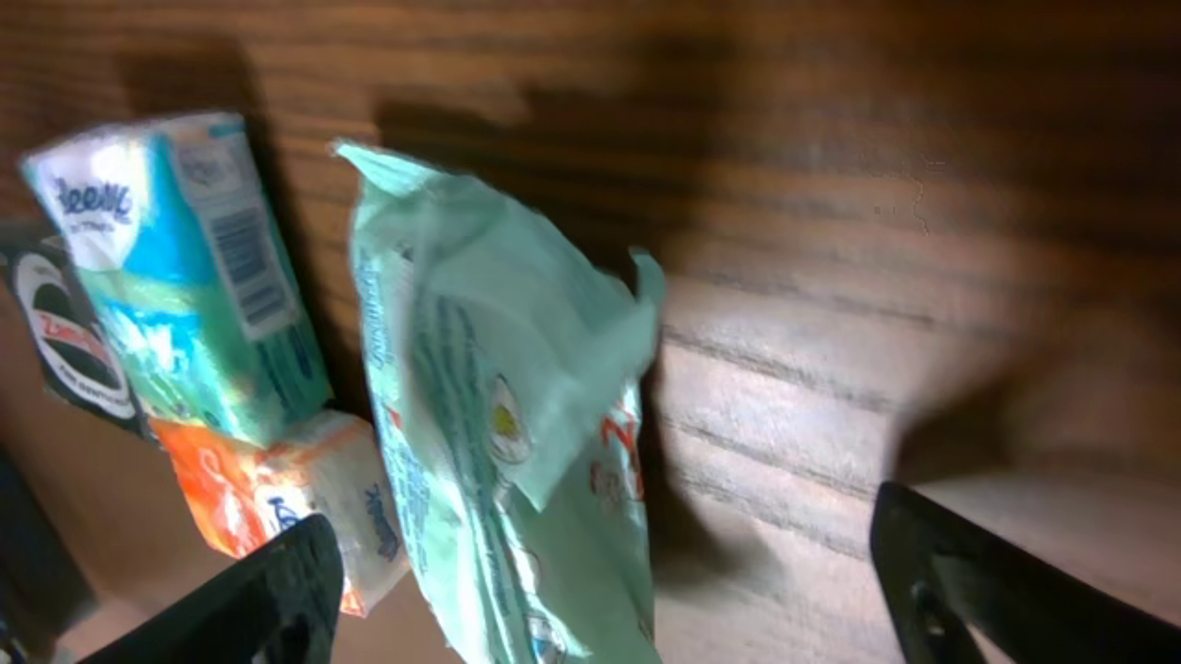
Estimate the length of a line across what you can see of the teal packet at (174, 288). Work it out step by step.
Physical span ≈ 4.5 cm
Edges: (97, 314), (284, 253)
Span in the image = √((284 − 97)² + (314 − 253)²) = 197 px
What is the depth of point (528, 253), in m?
0.093
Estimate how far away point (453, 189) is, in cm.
9.7
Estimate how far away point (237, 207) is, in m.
0.135
